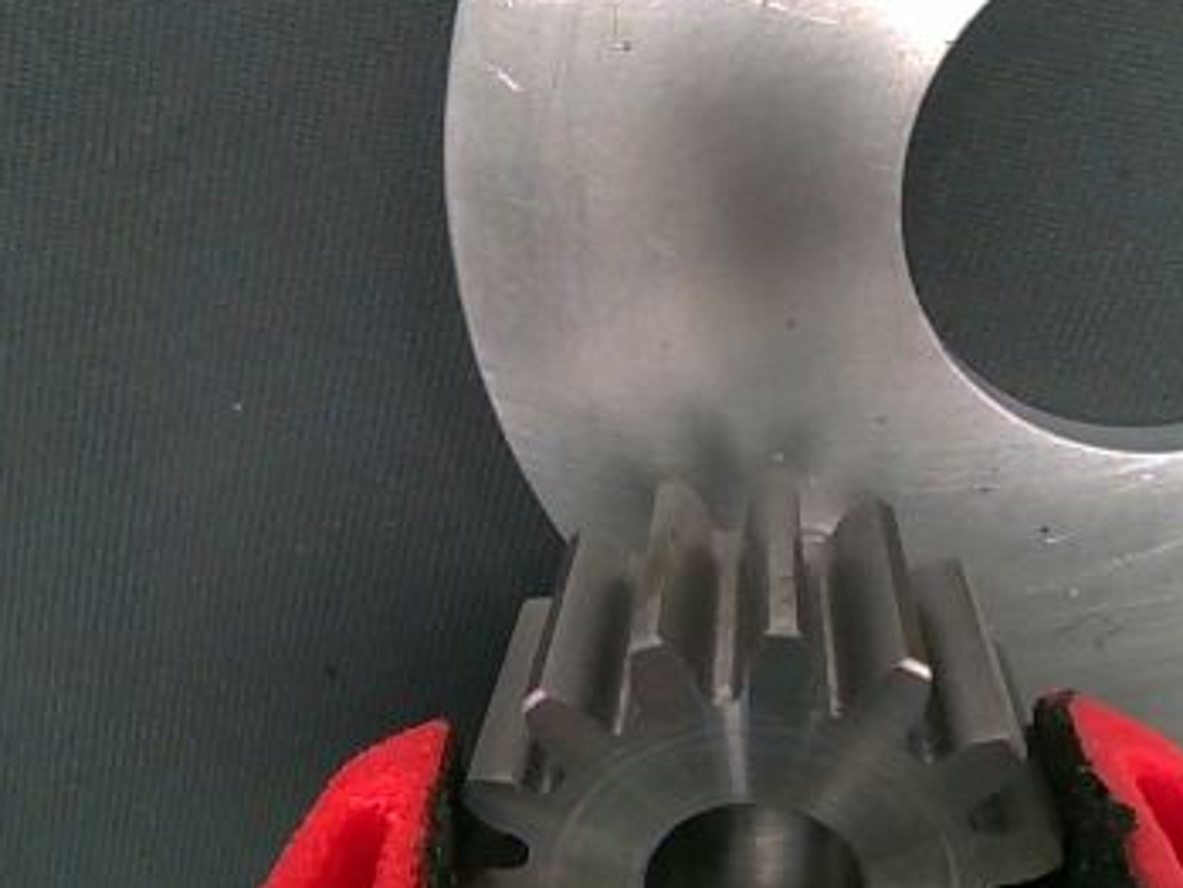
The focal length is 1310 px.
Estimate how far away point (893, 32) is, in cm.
11.6
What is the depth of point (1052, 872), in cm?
8.9
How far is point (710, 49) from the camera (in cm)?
11.8
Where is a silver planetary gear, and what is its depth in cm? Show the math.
Pixel: (750, 754)
Endpoints: (469, 789), (1048, 808)
Span in the image = √((1048 - 469)² + (808 - 789)²) = 579 px
Actual span ≈ 3.9 cm
Distance from the camera = focal length · actual span / span in the image = 1310 · 3.9 / 579 = 8.8 cm
